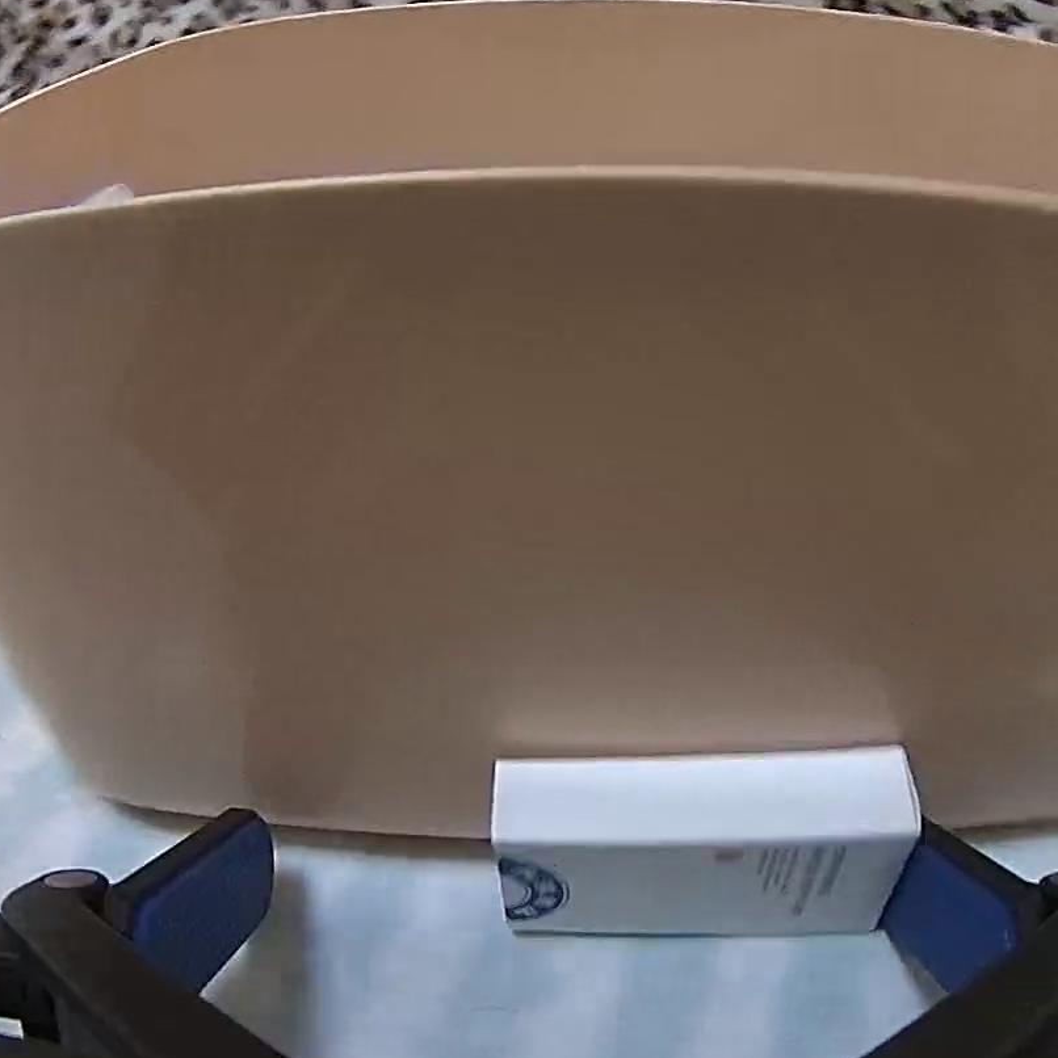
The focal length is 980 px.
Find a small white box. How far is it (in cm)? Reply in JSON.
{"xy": [701, 846], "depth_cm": 12.7}
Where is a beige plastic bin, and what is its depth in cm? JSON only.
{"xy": [681, 469], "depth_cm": 10.2}
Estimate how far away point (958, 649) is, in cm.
12.1
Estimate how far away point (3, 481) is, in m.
0.106
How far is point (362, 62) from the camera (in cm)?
24.5
